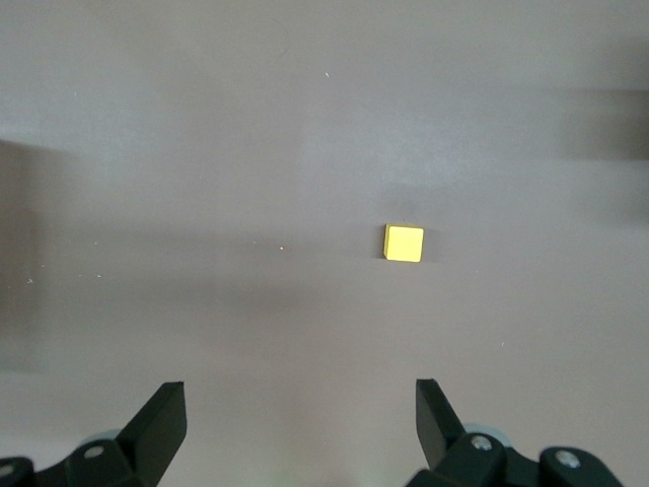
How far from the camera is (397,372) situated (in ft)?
2.128

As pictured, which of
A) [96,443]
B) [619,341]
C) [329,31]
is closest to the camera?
[96,443]

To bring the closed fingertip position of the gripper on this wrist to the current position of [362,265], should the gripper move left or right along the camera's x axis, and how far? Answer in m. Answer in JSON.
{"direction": "right", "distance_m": 0.067}

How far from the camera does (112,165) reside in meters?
0.626

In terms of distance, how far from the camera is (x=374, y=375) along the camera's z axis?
0.652 m

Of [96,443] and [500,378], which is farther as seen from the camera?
[500,378]

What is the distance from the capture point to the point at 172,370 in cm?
67.0

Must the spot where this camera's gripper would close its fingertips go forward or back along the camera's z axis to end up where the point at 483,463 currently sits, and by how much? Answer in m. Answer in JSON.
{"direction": "back", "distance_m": 0.066}

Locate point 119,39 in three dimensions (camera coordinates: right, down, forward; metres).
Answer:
(-0.320, -0.317, 0.598)

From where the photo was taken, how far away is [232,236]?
0.632 meters

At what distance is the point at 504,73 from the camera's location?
22.62 inches

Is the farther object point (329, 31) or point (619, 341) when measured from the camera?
point (619, 341)

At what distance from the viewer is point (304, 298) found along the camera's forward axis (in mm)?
640

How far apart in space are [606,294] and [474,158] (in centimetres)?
30.2

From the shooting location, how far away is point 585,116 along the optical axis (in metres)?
0.576

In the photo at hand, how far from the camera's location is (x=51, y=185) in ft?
2.086

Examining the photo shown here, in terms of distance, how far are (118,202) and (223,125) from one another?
0.215 m

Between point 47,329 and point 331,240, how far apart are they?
1.690ft

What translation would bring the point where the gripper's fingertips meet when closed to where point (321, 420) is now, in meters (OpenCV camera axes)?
(0.002, 0.240, 0.504)

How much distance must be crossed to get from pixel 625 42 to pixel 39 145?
0.905 m

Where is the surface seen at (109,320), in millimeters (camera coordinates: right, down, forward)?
(-371, 128, 663)

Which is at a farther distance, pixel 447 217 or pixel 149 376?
pixel 149 376

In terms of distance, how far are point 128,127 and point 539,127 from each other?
2.079ft

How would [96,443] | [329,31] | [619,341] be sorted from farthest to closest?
[619,341], [329,31], [96,443]

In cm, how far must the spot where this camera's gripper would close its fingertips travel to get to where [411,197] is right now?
48.5

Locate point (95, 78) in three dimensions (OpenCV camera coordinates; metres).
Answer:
(-0.362, -0.261, 0.608)

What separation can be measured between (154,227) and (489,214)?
0.533m
